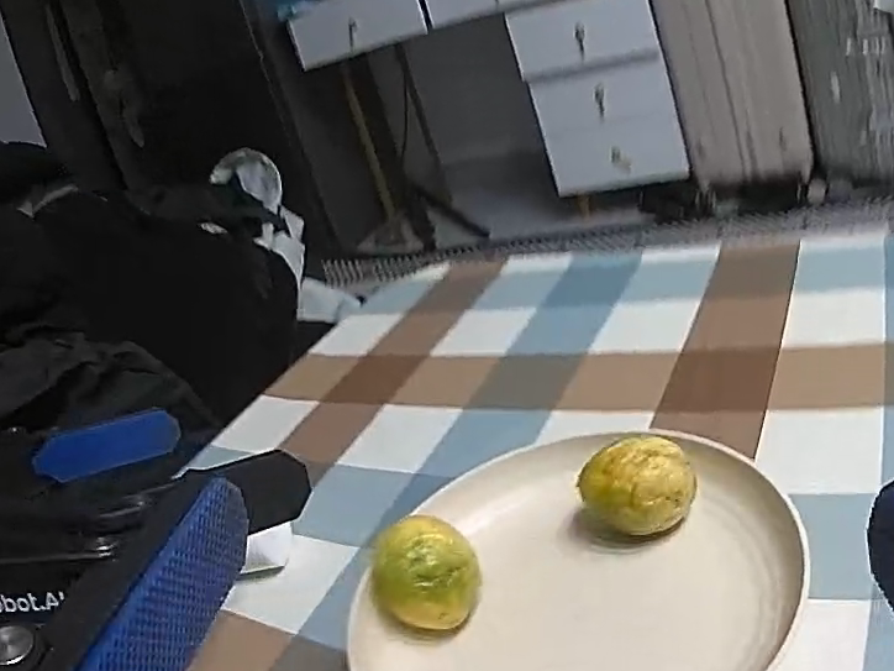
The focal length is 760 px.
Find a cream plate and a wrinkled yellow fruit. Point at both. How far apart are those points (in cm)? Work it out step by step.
Cream plate: pixel (600, 654), depth ~ 28.4 cm
Wrinkled yellow fruit: pixel (635, 487), depth ~ 31.5 cm
Gap across the image ~ 6.7 cm
Depth gap = 31.5 - 28.4 = 3.1 cm
Straight-line distance = sqrt(gap across the image**2 + depth gap**2) = sqrt(6.7**2 + 3.1**2) = 7.4 cm
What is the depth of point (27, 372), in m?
0.619
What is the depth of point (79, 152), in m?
2.486
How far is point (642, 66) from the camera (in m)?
1.737
